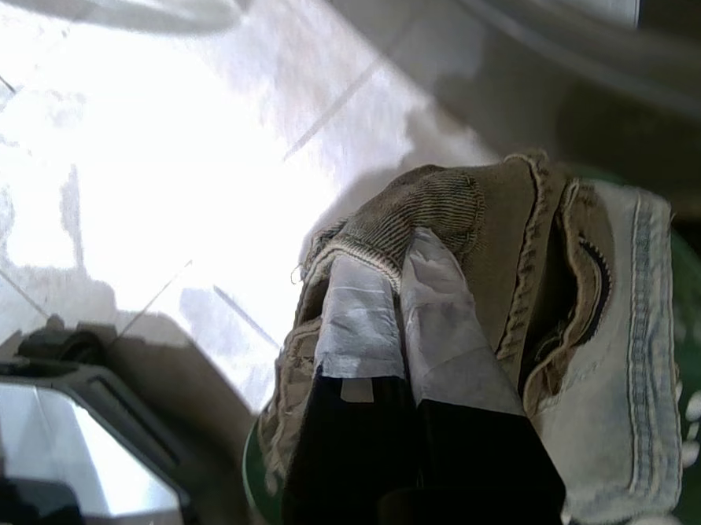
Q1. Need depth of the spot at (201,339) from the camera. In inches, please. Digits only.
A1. 28.0

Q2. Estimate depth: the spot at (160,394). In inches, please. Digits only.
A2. 28.3

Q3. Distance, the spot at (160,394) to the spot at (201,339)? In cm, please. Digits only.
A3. 10.1

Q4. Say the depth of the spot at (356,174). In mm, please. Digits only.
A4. 697

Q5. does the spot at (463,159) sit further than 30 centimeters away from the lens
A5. Yes

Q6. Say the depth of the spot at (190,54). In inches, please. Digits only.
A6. 27.2

